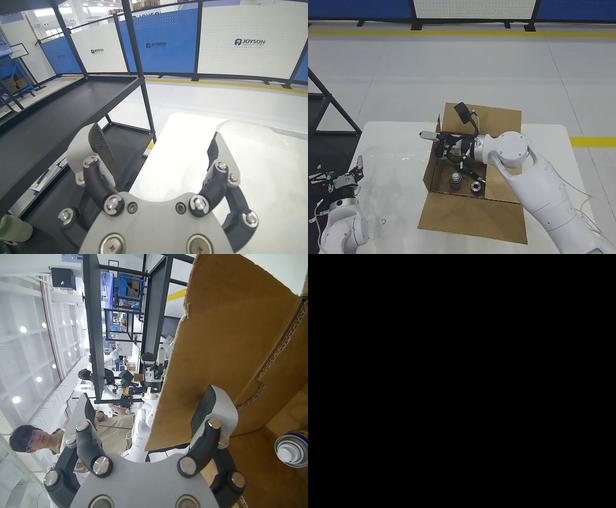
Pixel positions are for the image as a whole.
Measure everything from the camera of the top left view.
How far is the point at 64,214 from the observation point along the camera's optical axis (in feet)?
0.20

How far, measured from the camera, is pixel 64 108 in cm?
41.0

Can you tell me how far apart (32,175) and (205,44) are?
2378 mm

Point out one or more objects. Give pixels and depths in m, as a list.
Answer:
- black rack (72,103): 0.431 m

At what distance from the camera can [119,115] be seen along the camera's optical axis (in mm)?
1640

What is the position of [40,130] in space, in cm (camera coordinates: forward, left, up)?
(32.9, 35.4, -1.0)

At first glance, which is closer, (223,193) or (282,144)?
(223,193)

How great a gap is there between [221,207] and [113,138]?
67.3 centimetres

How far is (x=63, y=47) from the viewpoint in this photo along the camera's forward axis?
2.75m

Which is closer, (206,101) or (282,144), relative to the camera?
(282,144)

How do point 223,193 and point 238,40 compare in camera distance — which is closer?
point 223,193

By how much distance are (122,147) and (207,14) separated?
2.16 metres

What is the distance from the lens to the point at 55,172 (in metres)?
1.00

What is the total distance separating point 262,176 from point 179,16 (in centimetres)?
231.1

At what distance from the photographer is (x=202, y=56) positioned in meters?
1.94

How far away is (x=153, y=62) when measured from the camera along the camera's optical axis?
233.7 cm

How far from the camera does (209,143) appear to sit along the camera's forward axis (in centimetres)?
33.7

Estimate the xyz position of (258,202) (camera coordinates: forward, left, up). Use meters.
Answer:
(0.214, -0.204, -0.154)
